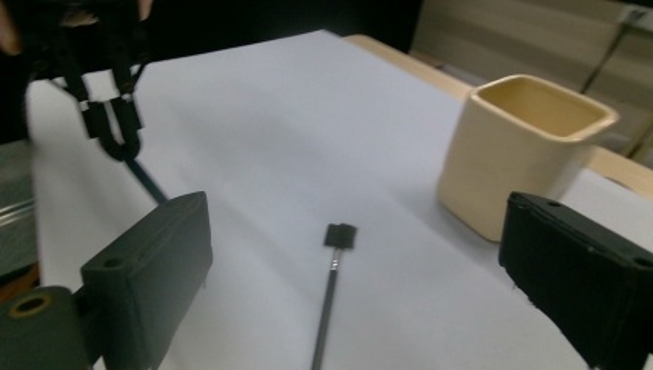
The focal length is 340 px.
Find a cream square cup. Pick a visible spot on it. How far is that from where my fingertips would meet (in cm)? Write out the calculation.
Where the fingertips would meet: at (352, 203), depth ≈ 11.2 cm
Cream square cup: at (519, 154), depth ≈ 22.7 cm
Ahead = object depth - fingertip depth = 22.7 - 11.2 = 11.5 cm
Right of the fingertips ≈ 12.3 cm
Down from the fingertips ≈ -2.6 cm
Distance = √(ahead² + right² + down²) = √(11.5² + 12.3² + (-2.6)²) = 17.0 cm
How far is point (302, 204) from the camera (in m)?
0.31
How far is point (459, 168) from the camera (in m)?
0.28
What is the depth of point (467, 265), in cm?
26.7
